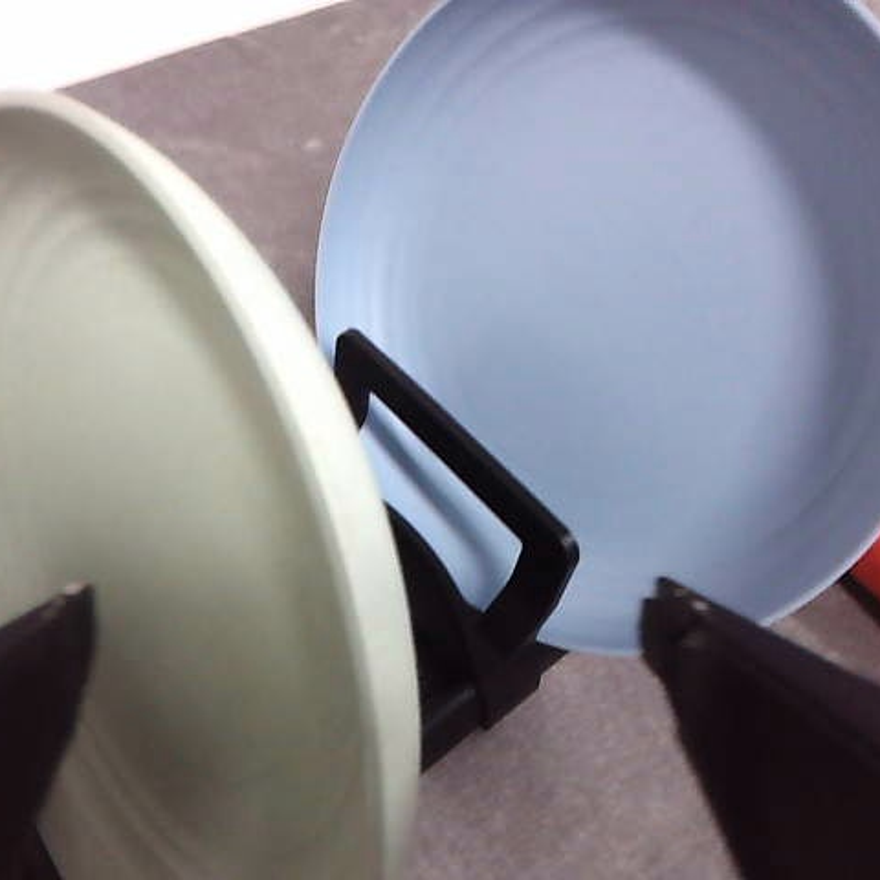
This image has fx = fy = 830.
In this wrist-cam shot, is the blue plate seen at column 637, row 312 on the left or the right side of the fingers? right
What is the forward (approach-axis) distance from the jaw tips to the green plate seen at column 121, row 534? 2.4 inches
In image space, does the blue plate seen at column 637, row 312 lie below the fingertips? no
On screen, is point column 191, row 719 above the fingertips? no
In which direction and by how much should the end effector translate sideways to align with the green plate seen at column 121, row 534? 2.3 inches to the left
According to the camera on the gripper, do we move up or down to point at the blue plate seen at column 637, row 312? up
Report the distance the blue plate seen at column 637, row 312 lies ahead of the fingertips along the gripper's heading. 4.9 inches
